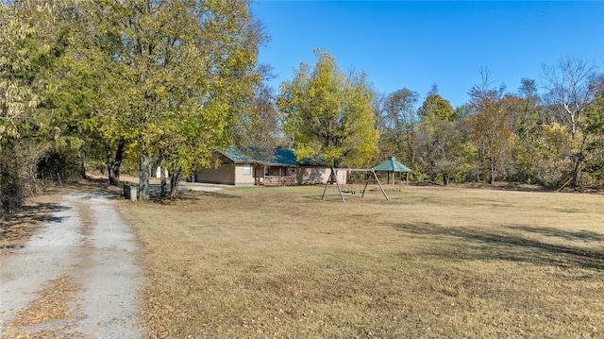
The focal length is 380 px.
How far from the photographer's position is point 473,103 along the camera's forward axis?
45.3 metres

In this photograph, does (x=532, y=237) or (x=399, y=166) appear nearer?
(x=532, y=237)

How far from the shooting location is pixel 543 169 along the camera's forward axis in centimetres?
3741

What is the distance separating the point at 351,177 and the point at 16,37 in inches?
1771

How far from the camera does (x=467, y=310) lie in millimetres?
4883

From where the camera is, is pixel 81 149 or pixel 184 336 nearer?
pixel 184 336

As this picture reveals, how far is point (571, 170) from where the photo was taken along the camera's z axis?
36000 mm

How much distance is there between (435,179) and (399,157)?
5.81m

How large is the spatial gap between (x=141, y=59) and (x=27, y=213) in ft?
24.6

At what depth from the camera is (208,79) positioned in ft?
57.8

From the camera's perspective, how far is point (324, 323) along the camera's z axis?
4.43 meters

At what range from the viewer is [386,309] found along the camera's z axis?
4922 mm

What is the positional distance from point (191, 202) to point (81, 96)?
8.44m

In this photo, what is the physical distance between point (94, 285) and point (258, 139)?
3482 cm

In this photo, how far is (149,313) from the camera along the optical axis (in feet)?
15.4

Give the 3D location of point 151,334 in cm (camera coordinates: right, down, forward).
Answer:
(-163, 179, 408)

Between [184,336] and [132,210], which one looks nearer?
[184,336]

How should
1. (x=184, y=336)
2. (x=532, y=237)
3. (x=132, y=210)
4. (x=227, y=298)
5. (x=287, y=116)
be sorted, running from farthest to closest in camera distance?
(x=287, y=116)
(x=132, y=210)
(x=532, y=237)
(x=227, y=298)
(x=184, y=336)

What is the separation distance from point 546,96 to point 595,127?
1933cm

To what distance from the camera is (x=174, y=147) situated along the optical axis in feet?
55.5

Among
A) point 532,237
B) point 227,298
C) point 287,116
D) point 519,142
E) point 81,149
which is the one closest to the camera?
point 227,298

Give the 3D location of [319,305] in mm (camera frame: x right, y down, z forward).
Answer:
(234, 1820, 5043)

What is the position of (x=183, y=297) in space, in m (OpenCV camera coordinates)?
(-1.66, 1.80, 5.29)
